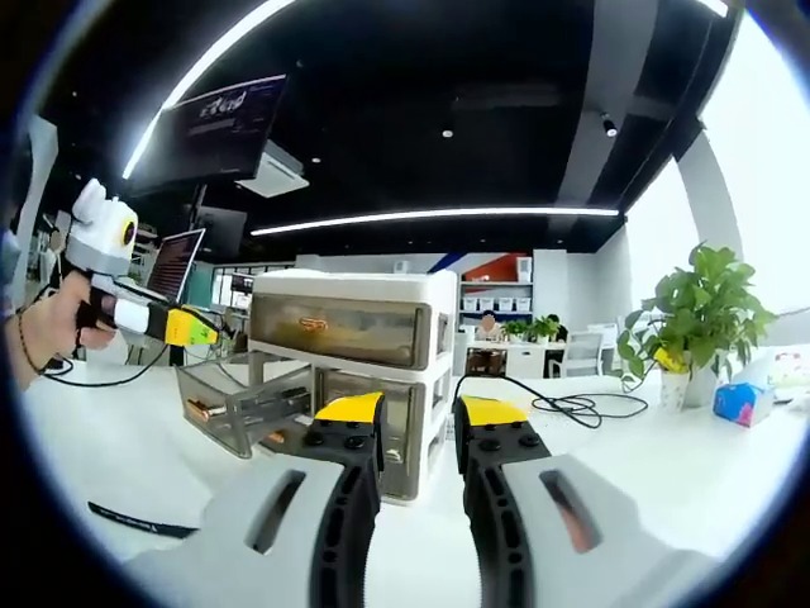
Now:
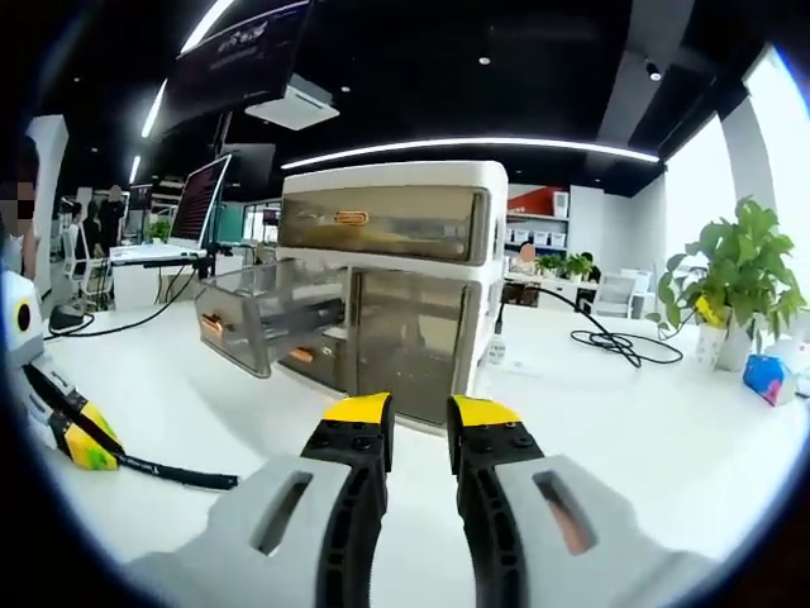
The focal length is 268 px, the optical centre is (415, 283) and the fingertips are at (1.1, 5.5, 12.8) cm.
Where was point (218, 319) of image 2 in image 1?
[204, 406]
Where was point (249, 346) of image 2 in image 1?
[232, 430]
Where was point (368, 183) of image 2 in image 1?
[329, 294]
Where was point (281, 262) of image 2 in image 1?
[253, 353]
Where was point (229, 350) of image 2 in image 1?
[214, 432]
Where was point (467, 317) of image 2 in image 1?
[414, 412]
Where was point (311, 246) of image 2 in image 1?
[280, 344]
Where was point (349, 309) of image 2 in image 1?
[315, 401]
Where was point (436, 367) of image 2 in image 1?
[395, 445]
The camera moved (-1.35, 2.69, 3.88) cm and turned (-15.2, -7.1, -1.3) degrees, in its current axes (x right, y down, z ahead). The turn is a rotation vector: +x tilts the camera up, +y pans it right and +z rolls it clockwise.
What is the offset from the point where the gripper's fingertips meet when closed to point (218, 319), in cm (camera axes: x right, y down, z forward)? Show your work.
In image 1: (204, 406)
Lens distortion: too large to triangulate
Depth by eye ≈ 15.0 cm
Right of the camera ≈ -13.9 cm
Down from the camera ≈ 2.5 cm
Offset = (right, down, depth) − fingertips = (-13.9, 2.5, 15.0) − (1.1, 5.5, 12.8) = (-15.0, -3.0, 2.2) cm
Between the fingers? no
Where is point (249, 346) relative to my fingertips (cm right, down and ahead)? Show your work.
In image 1: (232, 430)
Lens distortion: too large to triangulate
Depth by eye ≈ 14.6 cm
Right of the camera ≈ -10.8 cm
Down from the camera ≈ 4.1 cm
Offset = (right, down, depth) − fingertips = (-10.8, 4.1, 14.6) − (1.1, 5.5, 12.8) = (-11.9, -1.4, 1.8) cm
Between the fingers? no
